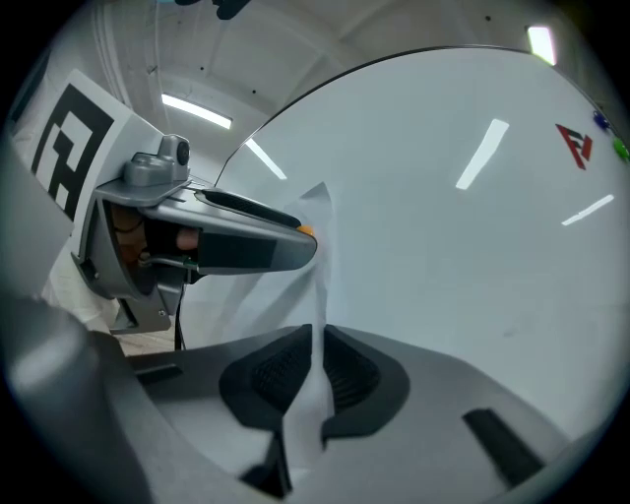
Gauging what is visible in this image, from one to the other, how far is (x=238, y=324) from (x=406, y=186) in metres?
0.250

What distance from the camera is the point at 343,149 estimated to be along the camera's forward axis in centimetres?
15.4

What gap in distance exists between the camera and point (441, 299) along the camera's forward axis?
0.071 meters

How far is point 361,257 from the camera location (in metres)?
0.109

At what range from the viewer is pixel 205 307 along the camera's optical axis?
0.283 meters

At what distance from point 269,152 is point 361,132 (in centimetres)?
23.8

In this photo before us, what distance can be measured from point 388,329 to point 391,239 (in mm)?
61

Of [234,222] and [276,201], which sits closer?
[234,222]

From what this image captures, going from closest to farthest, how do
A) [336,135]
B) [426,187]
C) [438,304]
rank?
[438,304]
[426,187]
[336,135]

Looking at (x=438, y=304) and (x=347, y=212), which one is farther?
(x=347, y=212)

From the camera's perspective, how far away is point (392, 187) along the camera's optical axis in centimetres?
10.8

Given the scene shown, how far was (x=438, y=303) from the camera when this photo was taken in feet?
0.233

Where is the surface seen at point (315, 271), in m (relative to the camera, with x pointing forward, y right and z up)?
(0.130, -0.002, -0.018)

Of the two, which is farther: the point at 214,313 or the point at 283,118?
the point at 283,118

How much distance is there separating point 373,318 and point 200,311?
41.1 centimetres

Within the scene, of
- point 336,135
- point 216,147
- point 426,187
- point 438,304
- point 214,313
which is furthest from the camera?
point 216,147

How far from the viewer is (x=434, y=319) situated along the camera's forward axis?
2.75 inches

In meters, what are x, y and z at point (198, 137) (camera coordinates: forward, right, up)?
(1.888, -2.200, 2.096)

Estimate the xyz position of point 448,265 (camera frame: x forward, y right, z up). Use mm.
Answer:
(73, 79, -9)

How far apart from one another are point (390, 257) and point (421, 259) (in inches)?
0.82

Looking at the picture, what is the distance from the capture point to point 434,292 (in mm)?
74

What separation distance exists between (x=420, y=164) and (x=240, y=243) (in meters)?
0.144

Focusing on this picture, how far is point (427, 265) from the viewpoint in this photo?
0.081 m
